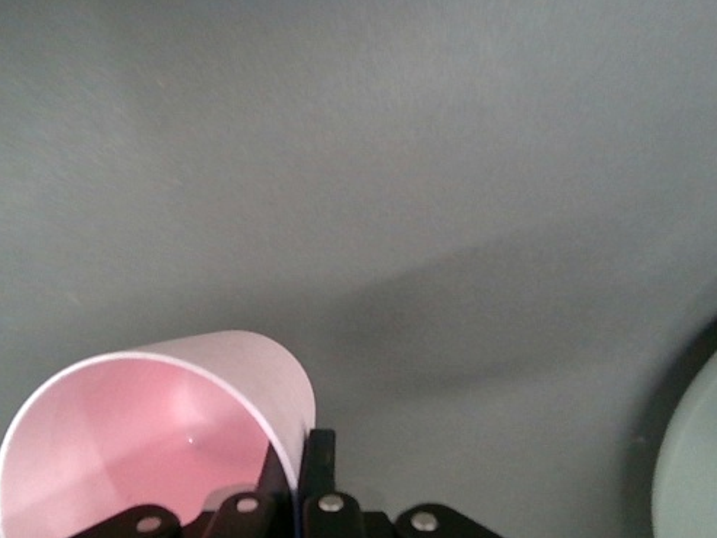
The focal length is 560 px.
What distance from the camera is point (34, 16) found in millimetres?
252

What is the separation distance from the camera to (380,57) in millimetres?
263

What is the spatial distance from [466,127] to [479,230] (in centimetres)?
5.0

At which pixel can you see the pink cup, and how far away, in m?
[173,432], 0.207 m

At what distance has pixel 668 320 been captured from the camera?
29.4 cm

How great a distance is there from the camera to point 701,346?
29.9cm

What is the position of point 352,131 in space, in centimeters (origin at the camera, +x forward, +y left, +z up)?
(26.9, 0.3, 6.5)

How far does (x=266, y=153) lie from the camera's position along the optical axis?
269mm

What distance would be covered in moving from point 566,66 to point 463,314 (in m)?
0.13

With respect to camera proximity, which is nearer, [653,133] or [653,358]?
[653,133]

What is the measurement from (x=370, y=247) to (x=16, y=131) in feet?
0.59

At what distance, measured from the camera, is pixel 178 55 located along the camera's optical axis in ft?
0.85

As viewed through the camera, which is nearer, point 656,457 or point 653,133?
point 653,133

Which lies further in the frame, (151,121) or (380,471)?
(380,471)

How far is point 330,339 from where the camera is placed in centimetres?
28.9

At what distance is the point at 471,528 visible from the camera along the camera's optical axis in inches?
4.35

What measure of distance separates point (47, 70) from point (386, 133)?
0.16 m

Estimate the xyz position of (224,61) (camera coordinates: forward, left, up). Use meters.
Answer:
(0.260, 0.063, 0.097)
